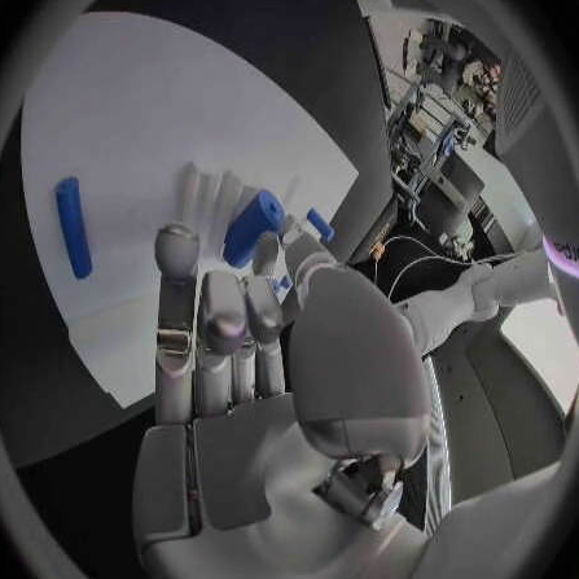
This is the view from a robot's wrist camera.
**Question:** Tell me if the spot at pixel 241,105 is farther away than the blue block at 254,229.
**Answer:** No.

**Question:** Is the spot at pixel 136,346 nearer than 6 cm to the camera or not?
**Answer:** No.

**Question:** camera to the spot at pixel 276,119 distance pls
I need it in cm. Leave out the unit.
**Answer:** 11.7

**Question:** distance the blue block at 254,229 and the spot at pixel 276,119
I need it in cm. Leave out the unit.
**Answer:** 7.8

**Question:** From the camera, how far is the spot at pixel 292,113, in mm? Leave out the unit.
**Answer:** 121

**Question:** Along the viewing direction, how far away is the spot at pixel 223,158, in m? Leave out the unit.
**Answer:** 0.110

